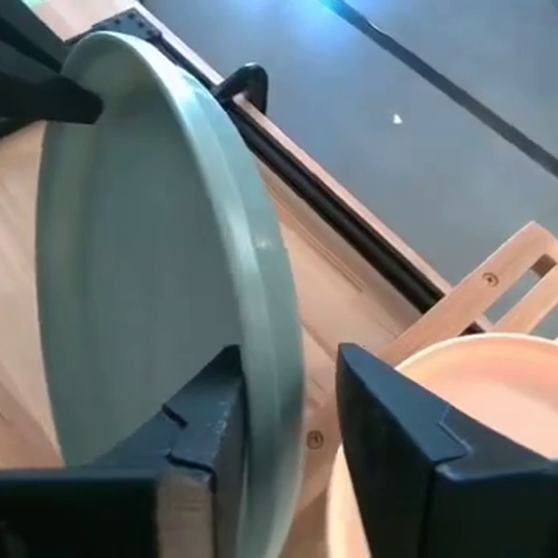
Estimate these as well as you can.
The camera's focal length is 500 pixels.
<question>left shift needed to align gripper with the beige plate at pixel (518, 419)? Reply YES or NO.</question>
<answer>NO.</answer>
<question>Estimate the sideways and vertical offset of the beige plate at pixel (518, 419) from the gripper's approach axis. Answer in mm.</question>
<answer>Right 125 millimetres, then down 98 millimetres.</answer>
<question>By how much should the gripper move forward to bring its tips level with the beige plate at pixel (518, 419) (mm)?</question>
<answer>115 millimetres.</answer>
